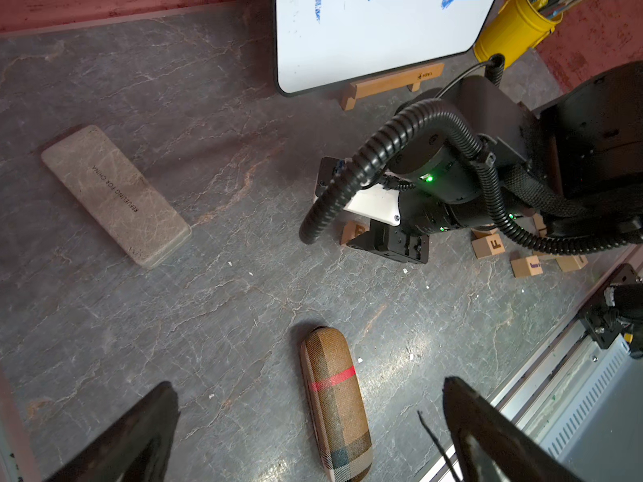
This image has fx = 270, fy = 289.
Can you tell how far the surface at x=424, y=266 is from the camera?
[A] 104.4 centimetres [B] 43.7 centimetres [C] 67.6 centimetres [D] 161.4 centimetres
B
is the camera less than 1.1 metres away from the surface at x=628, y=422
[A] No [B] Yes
B
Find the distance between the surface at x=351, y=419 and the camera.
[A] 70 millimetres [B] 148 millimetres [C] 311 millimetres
C
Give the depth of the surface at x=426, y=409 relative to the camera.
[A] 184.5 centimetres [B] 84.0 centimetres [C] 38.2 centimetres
C
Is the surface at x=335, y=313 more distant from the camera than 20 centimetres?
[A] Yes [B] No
A
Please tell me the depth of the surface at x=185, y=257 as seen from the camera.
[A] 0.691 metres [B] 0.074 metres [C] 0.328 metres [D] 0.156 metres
C
